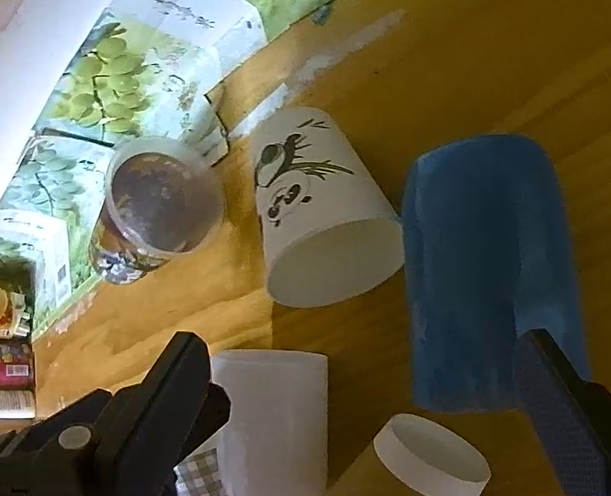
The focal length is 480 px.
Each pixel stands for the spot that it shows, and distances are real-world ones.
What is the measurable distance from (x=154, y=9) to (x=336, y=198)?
0.748 ft

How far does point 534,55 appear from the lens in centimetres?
20.0

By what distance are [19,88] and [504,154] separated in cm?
37.4

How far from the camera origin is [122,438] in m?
0.081

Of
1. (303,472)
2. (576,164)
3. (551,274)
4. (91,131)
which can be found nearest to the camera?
(551,274)

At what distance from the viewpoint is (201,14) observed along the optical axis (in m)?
0.328

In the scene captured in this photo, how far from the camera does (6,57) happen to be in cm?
30.0

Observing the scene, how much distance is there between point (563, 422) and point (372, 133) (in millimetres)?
204

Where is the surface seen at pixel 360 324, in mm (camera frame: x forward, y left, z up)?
(252, -29, -41)

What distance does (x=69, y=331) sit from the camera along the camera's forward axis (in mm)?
508

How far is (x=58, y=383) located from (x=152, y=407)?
1.781ft

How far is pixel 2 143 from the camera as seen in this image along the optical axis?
15.18 inches

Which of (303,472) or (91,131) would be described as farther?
(91,131)

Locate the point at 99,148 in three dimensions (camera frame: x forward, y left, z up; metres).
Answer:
(0.439, 0.208, 0.094)

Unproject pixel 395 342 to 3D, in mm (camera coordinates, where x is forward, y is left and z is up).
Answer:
(237, -45, -49)

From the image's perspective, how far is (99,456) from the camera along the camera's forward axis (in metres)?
0.077

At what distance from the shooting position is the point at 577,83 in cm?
18.6

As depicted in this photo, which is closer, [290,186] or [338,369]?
[290,186]

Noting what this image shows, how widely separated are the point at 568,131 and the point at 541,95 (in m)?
0.023

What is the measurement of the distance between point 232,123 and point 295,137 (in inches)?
5.23

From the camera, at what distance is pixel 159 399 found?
0.305ft

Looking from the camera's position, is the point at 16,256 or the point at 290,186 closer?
the point at 290,186

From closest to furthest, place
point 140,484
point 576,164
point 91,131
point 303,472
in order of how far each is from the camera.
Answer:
point 140,484 < point 576,164 < point 303,472 < point 91,131
